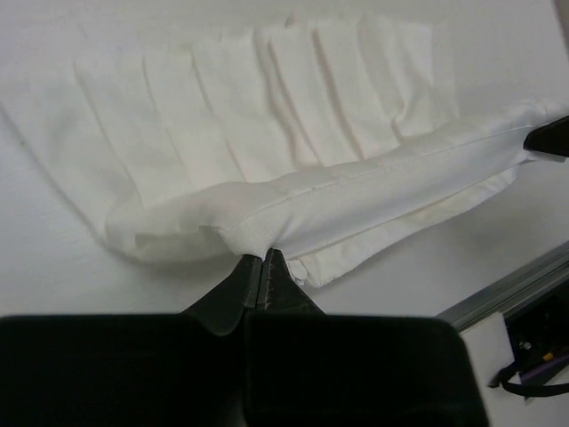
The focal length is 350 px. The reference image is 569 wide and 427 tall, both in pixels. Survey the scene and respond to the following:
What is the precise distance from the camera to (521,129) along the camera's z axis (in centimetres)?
27.9

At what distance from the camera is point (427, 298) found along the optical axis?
1.371ft

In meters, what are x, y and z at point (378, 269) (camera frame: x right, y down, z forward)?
(0.113, 0.060, 0.394)

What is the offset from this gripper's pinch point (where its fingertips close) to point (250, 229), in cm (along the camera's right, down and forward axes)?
(-0.7, -1.1, 0.2)

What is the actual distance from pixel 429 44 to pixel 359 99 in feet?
0.481

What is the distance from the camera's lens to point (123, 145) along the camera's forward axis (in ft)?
0.989

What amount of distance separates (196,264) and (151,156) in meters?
0.105

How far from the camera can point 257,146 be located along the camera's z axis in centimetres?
34.8

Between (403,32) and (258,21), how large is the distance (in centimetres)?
19.5

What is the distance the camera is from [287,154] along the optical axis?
1.178ft

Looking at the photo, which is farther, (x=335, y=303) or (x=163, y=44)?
(x=335, y=303)

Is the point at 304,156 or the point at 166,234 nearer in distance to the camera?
the point at 166,234

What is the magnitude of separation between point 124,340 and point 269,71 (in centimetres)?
36.5

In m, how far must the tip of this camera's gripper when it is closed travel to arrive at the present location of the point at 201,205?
0.178

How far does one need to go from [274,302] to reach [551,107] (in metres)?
0.314

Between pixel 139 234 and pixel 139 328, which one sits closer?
pixel 139 328

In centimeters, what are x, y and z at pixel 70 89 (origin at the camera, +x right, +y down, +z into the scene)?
(-17.3, -10.7, 28.9)

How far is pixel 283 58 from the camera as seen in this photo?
14.46 inches

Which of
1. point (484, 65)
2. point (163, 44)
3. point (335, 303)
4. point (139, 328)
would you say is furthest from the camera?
point (484, 65)

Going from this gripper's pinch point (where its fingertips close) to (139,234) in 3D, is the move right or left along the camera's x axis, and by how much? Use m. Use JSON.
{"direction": "left", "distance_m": 0.113}

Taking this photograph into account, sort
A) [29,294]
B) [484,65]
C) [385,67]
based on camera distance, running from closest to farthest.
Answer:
1. [29,294]
2. [385,67]
3. [484,65]

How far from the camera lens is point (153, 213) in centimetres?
30.3

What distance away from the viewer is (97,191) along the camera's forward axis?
29.1cm

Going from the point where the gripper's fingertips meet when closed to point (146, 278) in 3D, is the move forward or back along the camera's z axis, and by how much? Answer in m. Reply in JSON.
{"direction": "forward", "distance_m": 0.151}

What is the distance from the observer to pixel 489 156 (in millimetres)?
269

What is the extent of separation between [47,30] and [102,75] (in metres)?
0.052

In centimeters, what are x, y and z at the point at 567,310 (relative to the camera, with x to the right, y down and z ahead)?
(41.1, 13.2, 48.9)
